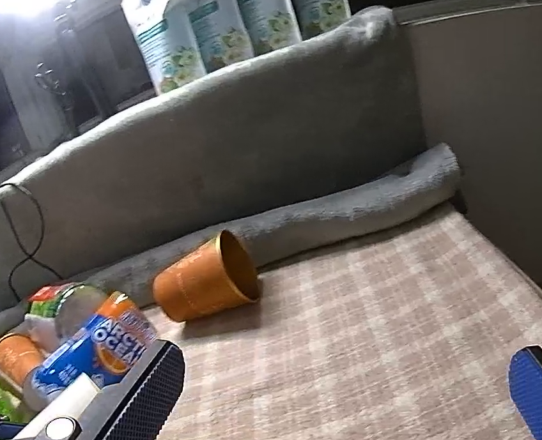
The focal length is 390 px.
The distance between the lens and the surface at (374, 237) is 38 centimeters.
Looking at the surface at (342, 414) and the surface at (484, 24), what sits nearer the lens is the surface at (342, 414).
The range offset of the surface at (64, 280) beyond the surface at (500, 283) is 22 centimeters.
The surface at (139, 234) lies at a distance from the surface at (500, 283) of about 38 centimeters.
